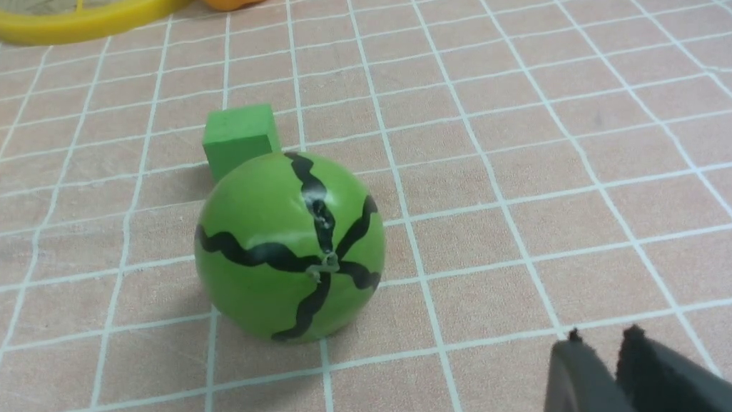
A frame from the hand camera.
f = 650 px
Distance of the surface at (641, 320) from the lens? 10.4 in
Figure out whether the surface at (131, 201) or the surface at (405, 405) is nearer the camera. the surface at (405, 405)
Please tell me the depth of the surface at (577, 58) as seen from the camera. 16.2 in
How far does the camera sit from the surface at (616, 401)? 3.6 in
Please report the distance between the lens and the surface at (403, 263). 11.8 in
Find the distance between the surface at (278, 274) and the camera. 8.9 in
